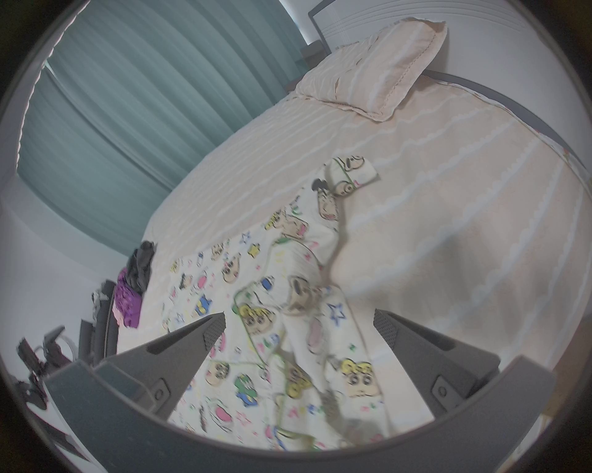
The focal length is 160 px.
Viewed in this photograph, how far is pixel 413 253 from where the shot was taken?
14.9 centimetres

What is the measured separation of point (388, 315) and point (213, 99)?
1.538 metres

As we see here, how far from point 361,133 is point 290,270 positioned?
0.311 meters

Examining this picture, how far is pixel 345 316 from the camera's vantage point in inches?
5.91

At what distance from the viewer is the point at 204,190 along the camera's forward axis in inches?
22.46

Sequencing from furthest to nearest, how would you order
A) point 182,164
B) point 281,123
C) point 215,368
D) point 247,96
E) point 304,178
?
point 182,164 → point 247,96 → point 281,123 → point 304,178 → point 215,368

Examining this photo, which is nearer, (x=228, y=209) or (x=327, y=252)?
(x=327, y=252)

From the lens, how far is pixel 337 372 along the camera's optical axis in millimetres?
121

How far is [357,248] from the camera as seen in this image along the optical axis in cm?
18.6

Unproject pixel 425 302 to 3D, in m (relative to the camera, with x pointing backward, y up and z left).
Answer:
(-0.122, -0.065, -0.128)

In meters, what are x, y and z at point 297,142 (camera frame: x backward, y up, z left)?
(-0.387, 0.252, -0.005)

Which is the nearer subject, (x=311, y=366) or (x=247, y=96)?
(x=311, y=366)

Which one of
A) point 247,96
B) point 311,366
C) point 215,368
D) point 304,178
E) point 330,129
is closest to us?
point 311,366

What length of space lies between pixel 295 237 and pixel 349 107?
41.7cm

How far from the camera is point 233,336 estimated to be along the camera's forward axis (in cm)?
19.8

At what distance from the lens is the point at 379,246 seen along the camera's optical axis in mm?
173

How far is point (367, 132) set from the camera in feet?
0.904

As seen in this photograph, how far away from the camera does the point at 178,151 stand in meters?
1.091

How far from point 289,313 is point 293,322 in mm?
10

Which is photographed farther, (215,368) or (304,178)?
(304,178)

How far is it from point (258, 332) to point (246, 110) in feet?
4.866

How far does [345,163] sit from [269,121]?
2.105 ft

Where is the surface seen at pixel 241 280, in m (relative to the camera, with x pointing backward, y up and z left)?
(-0.241, -0.070, 0.086)
